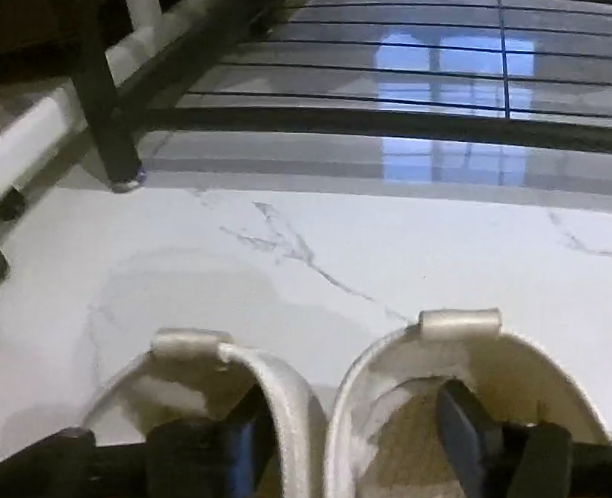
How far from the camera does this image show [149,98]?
0.39 m

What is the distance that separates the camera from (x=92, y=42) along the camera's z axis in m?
0.34

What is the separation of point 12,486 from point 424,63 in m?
0.49

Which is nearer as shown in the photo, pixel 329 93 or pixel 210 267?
pixel 210 267

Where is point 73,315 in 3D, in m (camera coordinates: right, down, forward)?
(-0.138, 0.038, 0.308)

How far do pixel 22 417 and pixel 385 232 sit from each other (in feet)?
0.74

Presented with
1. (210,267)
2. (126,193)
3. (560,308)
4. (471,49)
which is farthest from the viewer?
(471,49)

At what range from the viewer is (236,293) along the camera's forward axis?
0.987 ft

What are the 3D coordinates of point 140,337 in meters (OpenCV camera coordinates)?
(-0.089, 0.046, 0.287)

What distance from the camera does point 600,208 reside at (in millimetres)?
307

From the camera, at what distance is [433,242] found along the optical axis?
30.7 centimetres

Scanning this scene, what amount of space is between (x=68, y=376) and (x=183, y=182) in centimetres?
17.3

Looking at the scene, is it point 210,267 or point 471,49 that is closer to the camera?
point 210,267

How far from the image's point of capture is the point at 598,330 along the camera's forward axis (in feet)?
0.79

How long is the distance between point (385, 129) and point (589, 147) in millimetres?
119

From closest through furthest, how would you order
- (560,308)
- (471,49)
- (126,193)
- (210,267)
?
1. (560,308)
2. (210,267)
3. (126,193)
4. (471,49)

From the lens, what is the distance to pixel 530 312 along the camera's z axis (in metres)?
0.26

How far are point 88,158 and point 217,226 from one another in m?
0.18

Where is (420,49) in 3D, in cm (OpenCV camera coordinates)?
(11.0, -19.7, 51.9)

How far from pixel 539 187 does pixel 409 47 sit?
25.9 cm

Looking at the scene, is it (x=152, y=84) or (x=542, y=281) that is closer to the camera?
(x=542, y=281)

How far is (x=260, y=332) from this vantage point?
0.911 ft

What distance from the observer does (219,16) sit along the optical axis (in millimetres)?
516
